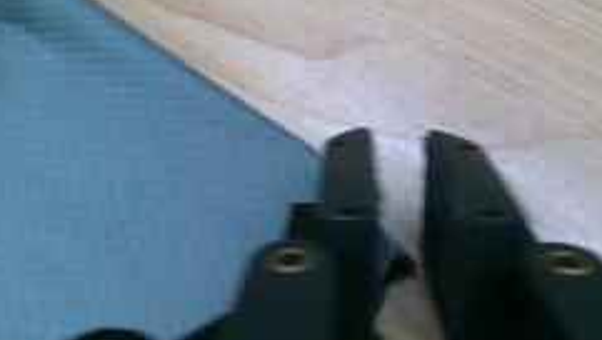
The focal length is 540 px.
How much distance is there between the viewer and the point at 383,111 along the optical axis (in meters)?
0.126

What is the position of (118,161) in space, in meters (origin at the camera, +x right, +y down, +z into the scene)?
(-0.037, -0.002, 0.115)

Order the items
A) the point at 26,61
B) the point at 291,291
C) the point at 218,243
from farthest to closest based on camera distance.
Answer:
1. the point at 26,61
2. the point at 218,243
3. the point at 291,291

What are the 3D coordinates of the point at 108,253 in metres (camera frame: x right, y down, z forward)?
(-0.035, 0.015, 0.103)

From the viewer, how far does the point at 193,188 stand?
0.407ft

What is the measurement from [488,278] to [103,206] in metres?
0.073

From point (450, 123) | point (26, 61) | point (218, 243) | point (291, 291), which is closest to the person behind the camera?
point (291, 291)

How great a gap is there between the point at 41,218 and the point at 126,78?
0.044 metres

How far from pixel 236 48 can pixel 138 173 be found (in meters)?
0.043

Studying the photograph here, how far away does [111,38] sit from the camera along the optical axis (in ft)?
0.467

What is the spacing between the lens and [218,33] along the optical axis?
143 millimetres

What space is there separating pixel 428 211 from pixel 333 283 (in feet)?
0.101

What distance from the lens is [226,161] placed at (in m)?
0.126

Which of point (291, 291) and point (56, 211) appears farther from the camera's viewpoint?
point (56, 211)

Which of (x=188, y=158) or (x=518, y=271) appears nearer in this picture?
(x=518, y=271)

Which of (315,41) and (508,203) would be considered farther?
(315,41)

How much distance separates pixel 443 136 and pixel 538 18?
5.9 centimetres

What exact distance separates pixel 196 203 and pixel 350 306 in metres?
0.050

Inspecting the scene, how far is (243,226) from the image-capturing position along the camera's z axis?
0.334 ft

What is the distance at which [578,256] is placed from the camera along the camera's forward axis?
68mm

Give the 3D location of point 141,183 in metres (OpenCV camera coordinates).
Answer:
(-0.032, 0.003, 0.115)

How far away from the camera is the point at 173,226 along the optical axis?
0.345 ft

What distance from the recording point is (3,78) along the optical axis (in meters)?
0.144
